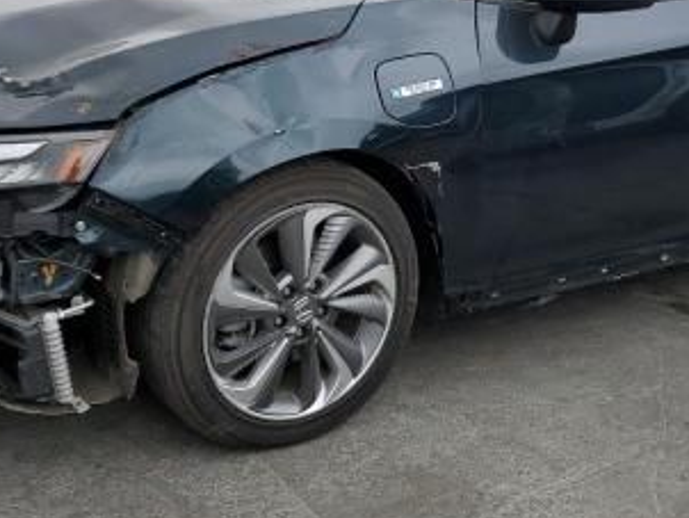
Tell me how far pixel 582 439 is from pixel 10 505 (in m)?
1.46

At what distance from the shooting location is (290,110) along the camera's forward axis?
3.02 metres

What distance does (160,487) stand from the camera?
3.13 meters

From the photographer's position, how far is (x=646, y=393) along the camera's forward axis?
12.3ft

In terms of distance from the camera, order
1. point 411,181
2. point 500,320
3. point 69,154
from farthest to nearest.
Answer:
point 500,320 → point 411,181 → point 69,154

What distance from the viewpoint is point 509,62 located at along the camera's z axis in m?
3.41

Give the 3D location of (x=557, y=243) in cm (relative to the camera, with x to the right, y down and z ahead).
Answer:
(60, -4, 365)

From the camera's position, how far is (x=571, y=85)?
138 inches

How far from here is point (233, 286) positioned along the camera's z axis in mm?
3078

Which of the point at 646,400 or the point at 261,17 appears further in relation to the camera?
the point at 646,400

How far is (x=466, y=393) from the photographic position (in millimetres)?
3704

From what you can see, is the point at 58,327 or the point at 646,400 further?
the point at 646,400

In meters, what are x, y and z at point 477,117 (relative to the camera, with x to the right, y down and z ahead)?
(0.35, -0.37, 3.35)

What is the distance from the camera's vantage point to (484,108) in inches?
132

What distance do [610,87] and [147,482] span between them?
1.63 meters

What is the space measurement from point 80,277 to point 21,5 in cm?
86

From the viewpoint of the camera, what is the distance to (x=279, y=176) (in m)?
3.06

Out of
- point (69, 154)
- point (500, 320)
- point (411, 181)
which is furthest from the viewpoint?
point (500, 320)

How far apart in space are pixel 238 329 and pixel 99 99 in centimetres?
67

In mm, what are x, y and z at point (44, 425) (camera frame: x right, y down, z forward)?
(-763, 421, 3401)

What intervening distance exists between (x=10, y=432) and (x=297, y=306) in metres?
0.80

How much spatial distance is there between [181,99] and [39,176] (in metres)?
0.36

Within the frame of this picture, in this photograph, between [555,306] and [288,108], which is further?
[555,306]
